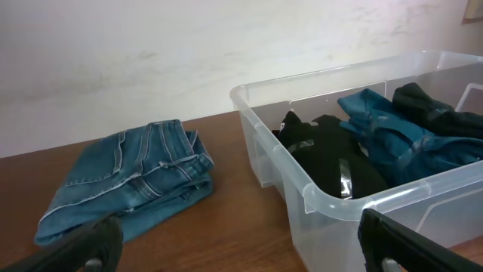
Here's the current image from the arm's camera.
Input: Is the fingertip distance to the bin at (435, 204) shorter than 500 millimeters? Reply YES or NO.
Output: YES
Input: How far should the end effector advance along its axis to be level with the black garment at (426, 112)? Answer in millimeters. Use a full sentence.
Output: The gripper's remaining advance to be level with the black garment at (426, 112) is 261 millimeters.
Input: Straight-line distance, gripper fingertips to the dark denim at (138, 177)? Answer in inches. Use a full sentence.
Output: Distance from the claw tips to the dark denim at (138, 177) is estimated at 10.8 inches.
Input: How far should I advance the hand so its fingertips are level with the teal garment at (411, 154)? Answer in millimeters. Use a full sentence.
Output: The axial distance from the jaws to the teal garment at (411, 154) is 189 millimeters.
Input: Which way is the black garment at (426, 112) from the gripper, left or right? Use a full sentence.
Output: In the photo, the black garment at (426, 112) is found to the right of the gripper.
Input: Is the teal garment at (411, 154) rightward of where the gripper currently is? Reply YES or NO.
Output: YES
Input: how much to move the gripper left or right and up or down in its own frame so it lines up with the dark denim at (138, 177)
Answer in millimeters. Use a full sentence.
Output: The sideways and vertical offset from the gripper's axis to the dark denim at (138, 177) is 140 millimeters to the left and 122 millimeters down.
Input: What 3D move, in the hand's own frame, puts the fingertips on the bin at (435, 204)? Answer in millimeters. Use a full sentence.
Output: The TCP reaches the bin at (435, 204) after a tool-frame translation of 159 millimeters to the right, 65 millimeters down and 84 millimeters forward.
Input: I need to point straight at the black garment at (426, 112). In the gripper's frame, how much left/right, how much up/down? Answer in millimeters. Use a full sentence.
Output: The in-plane displacement from the gripper axis to the black garment at (426, 112) amounts to 267 millimeters to the right and 51 millimeters down.
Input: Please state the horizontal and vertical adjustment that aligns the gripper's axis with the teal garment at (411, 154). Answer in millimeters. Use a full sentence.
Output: The alignment correction needed for the teal garment at (411, 154) in the gripper's frame is 209 millimeters to the right and 79 millimeters down.
